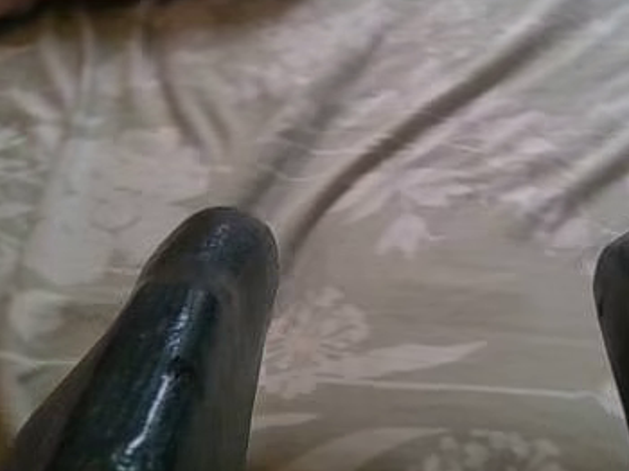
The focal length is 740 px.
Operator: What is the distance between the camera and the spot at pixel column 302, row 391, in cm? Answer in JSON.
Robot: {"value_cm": 34.7}
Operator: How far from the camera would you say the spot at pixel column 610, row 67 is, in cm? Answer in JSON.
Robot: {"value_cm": 45.6}
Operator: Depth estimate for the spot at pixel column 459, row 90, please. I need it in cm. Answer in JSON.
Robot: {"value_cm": 45.9}
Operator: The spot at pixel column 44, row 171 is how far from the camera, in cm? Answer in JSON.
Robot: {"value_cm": 45.4}
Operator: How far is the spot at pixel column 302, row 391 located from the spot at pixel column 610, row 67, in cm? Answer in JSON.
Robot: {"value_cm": 29.1}
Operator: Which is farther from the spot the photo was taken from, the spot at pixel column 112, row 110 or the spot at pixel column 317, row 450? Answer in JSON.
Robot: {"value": "spot at pixel column 112, row 110"}
